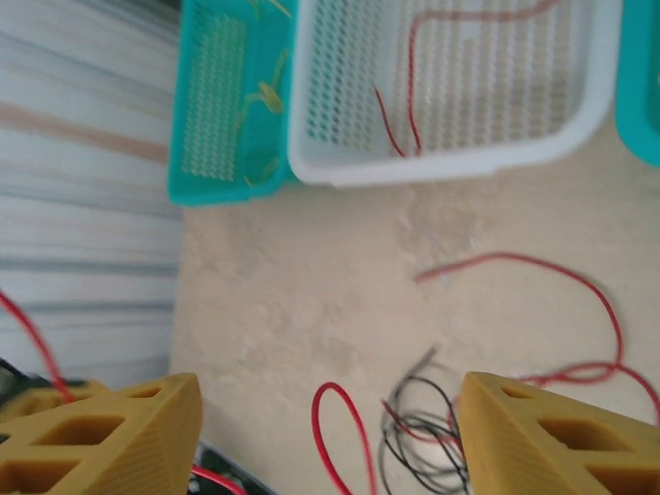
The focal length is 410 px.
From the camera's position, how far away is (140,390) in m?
0.082

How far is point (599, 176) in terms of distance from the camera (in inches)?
12.02

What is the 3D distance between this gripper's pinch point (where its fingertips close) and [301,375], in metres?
0.438

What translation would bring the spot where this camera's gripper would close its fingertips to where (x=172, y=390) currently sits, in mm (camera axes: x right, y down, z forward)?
(-32, -5, -13)

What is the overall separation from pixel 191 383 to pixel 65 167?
0.738 m

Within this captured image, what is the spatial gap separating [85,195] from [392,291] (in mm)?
577

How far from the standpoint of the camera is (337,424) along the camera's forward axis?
0.464m

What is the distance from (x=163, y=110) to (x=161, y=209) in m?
0.193

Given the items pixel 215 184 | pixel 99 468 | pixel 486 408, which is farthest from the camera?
pixel 215 184

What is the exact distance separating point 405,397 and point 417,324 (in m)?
0.075

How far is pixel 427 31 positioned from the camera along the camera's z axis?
0.413 meters

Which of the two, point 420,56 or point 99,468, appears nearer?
point 99,468

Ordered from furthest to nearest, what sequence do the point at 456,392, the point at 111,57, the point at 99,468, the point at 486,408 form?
the point at 111,57, the point at 456,392, the point at 486,408, the point at 99,468

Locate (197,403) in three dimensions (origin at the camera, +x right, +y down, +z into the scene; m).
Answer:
(-0.029, 0.036, 0.091)

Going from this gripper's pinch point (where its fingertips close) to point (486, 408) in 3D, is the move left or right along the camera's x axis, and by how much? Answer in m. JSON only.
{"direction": "right", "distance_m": 0.030}

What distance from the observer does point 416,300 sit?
0.407m

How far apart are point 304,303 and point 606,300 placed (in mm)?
324

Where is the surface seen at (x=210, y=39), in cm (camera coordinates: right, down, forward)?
(-17.5, -30.7, 60.4)

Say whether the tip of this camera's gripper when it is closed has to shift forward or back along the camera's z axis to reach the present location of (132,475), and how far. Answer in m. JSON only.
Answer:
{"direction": "back", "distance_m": 0.031}

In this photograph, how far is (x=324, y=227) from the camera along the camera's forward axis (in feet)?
1.650

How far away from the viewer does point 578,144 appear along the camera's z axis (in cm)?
22.5

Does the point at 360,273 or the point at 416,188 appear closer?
the point at 416,188

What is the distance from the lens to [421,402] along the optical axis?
394 millimetres

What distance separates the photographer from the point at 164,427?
0.073m

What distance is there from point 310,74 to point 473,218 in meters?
0.210

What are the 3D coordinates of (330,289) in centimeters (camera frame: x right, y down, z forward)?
(0.4, 5.3, 48.8)

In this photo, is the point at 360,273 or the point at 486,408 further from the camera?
the point at 360,273
